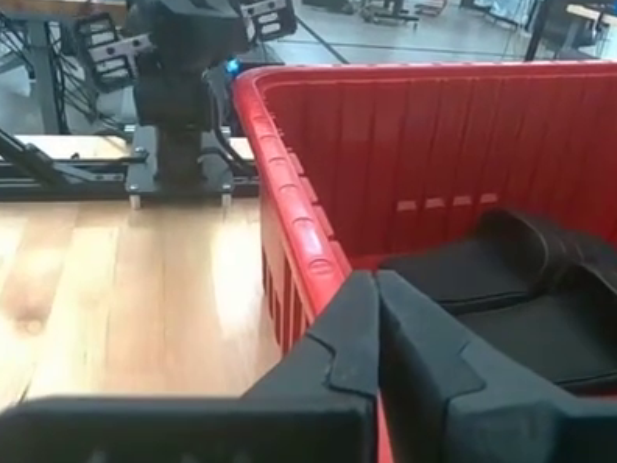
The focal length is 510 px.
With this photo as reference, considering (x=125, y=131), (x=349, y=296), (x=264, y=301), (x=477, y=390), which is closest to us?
(x=477, y=390)

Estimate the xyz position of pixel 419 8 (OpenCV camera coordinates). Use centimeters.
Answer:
(120.1, -239.9, 535.8)

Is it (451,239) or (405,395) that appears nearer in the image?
(405,395)

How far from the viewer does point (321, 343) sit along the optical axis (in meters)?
0.07

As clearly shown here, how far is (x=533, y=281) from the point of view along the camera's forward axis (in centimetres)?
45.1

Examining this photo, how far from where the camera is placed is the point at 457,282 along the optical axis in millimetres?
459

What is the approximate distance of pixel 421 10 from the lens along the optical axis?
5.36 metres

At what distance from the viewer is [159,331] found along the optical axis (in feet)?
1.46

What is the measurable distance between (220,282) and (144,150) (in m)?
0.24

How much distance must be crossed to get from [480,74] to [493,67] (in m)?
0.01

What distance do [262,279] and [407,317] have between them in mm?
443

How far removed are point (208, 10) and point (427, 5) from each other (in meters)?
5.67

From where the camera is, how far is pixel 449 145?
49.3 cm

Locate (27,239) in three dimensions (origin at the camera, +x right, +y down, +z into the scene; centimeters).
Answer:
(-29.2, 0.8, 53.5)

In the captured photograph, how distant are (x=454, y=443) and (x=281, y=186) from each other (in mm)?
213

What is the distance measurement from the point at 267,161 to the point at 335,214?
0.696ft

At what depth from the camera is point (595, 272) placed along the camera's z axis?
426 millimetres

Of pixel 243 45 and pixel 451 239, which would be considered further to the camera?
pixel 451 239

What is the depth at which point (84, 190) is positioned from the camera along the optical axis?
1.977ft

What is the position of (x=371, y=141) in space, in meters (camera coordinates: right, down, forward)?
(0.059, -0.084, 0.466)

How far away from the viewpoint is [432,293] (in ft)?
1.46

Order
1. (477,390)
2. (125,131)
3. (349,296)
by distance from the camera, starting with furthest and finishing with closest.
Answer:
1. (125,131)
2. (349,296)
3. (477,390)
